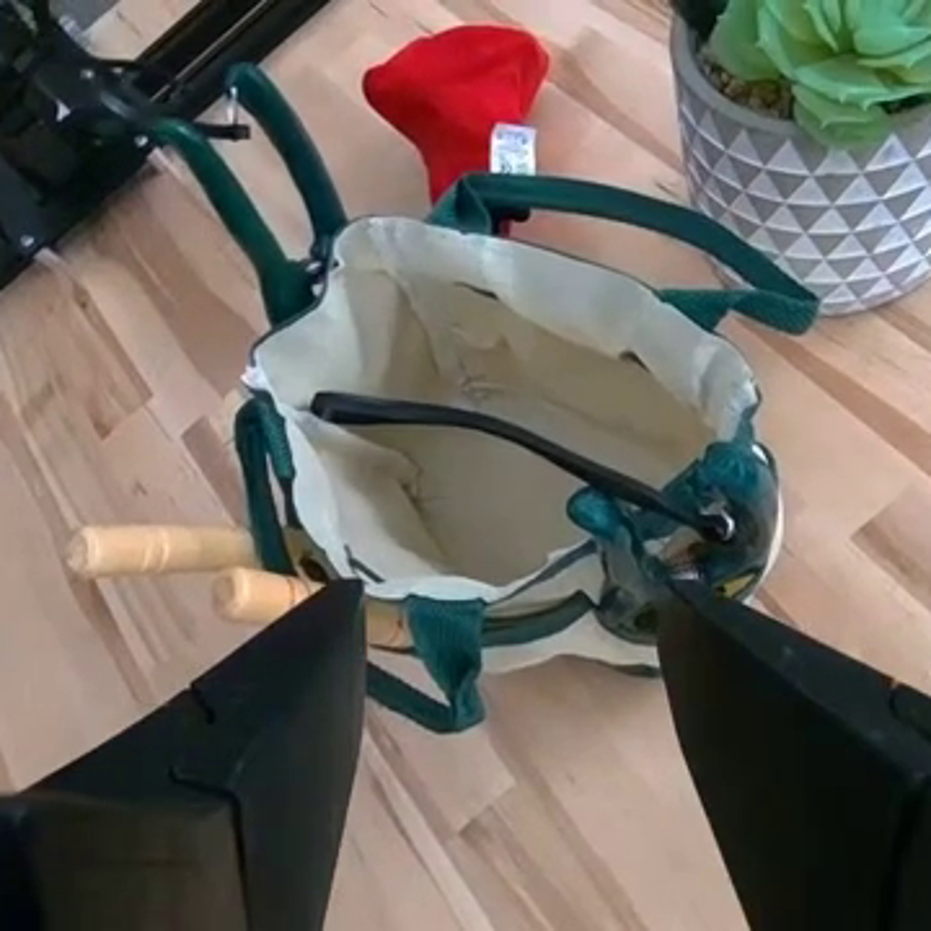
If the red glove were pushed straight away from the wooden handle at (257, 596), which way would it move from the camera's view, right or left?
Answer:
Right
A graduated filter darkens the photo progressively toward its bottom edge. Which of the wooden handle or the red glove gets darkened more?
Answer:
The wooden handle
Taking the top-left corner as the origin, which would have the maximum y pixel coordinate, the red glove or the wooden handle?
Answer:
The wooden handle
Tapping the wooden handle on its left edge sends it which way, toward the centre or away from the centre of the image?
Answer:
Toward the centre
